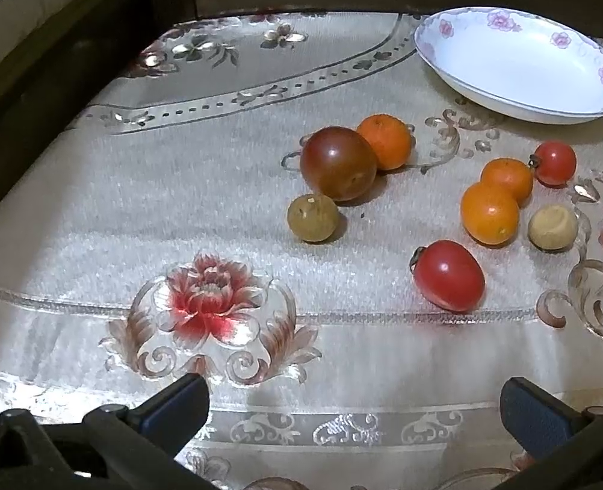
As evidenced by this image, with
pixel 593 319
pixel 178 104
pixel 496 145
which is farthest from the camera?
pixel 178 104

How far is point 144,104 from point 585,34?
0.437m

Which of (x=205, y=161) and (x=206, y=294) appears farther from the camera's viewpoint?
(x=205, y=161)

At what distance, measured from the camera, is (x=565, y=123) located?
260mm

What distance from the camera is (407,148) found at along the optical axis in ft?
0.836

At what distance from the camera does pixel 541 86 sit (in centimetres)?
31.0

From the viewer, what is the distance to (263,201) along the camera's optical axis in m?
0.254

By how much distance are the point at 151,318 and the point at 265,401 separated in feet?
0.232

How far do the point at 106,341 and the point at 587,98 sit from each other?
374 mm

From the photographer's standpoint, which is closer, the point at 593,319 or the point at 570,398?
the point at 570,398

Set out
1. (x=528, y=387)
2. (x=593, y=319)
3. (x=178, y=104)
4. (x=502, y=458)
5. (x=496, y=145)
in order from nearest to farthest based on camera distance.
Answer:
(x=528, y=387) → (x=502, y=458) → (x=593, y=319) → (x=496, y=145) → (x=178, y=104)

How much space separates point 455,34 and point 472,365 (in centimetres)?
29.7

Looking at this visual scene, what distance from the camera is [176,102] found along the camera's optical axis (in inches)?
12.87

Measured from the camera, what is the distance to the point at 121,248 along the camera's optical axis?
236 millimetres

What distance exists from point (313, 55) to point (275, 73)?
0.138 feet

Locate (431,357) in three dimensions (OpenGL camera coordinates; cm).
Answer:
(5.7, -5.0, -18.8)

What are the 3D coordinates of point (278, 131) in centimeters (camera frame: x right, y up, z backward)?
(-1.6, 7.6, -29.6)

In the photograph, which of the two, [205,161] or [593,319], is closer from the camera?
[593,319]

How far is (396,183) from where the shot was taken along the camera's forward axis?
259 mm

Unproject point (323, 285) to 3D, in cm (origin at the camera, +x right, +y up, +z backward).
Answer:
(1.1, -2.0, -21.7)

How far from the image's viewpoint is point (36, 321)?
0.205 m

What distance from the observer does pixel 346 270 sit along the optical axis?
0.727 feet

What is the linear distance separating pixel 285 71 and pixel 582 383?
306mm
